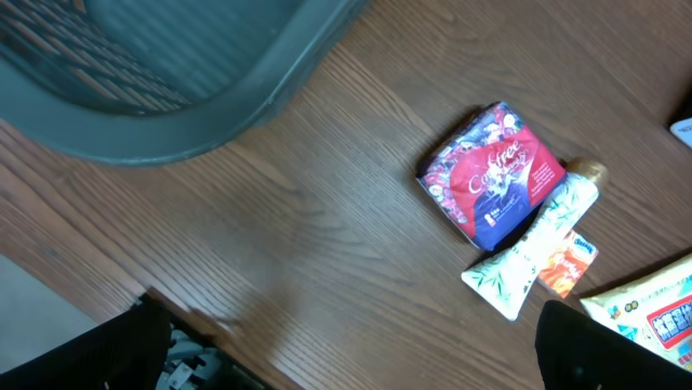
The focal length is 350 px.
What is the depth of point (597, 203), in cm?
46.2
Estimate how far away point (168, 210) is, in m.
0.40
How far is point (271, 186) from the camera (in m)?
0.41
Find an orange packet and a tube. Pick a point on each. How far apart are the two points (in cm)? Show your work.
Orange packet: at (575, 254), depth ~ 42.5 cm
Tube: at (501, 277), depth ~ 40.3 cm
Offset in the image plane ~ 10.4 cm
Depth offset = 42.5 - 40.3 = 2.2 cm
Distance = sqrt(offset in the image plane**2 + depth offset**2) = sqrt(10.4**2 + 2.2**2) = 10.6 cm
